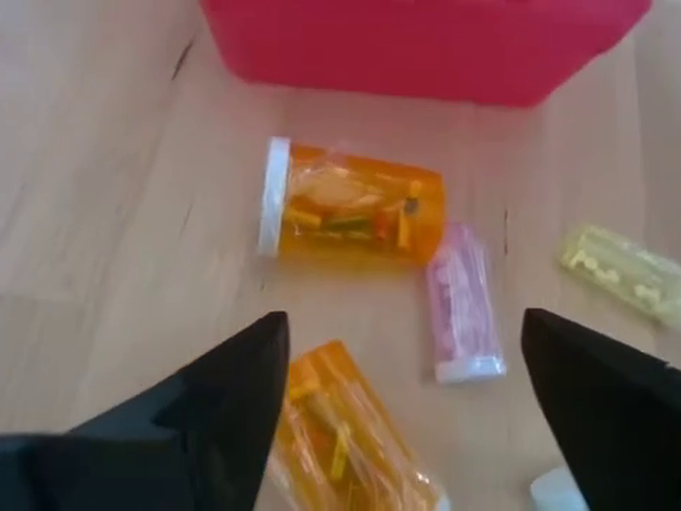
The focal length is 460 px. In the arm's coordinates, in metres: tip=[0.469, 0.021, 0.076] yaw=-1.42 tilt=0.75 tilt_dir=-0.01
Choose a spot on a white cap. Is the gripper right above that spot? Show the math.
White cap: pixel (477, 368)
Spot straight below the gripper: (364, 374)
Offset right in the picture ~ 0.037 m
Offset up in the picture ~ -0.001 m
Picture right, in the arm's axes = (cos(yaw), sin(yaw)) = (cos(-1.42), sin(-1.42)) = (0.150, -0.989)
Picture up, in the arm's axes = (-sin(yaw), cos(yaw)) = (0.989, 0.150)
Move = offset right * picture right + offset up * picture up = 0.037 * (0.150, -0.989) + (-0.001) * (0.989, 0.150) = (0.005, -0.037) m
Goal = tip + move = (0.469, 0.021) + (0.005, -0.037) = (0.474, -0.016) m
Distance to move = sqrt(0.005**2 + (-0.037)**2) = 0.037 m
Lined up (within 0.02 m)? 0.037 >= 0.02, so no
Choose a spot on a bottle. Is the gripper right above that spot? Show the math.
Bottle: pixel (673, 293)
Spot straight below the gripper: (364, 374)
Offset right in the picture ~ 0.132 m
Offset up in the picture ~ 0.035 m
Picture right, in the arm's axes = (cos(yaw), sin(yaw)) = (cos(-1.42), sin(-1.42)) = (0.150, -0.989)
Picture up, in the arm's axes = (-sin(yaw), cos(yaw)) = (0.989, 0.150)
Move = offset right * picture right + offset up * picture up = 0.132 * (0.150, -0.989) + 0.035 * (0.989, 0.150) = (0.054, -0.125) m
Goal = tip + move = (0.469, 0.021) + (0.054, -0.125) = (0.523, -0.104) m
Distance to move = sqrt(0.054**2 + (-0.125)**2) = 0.136 m
Lined up (within 0.02 m)? 0.136 >= 0.02, so no
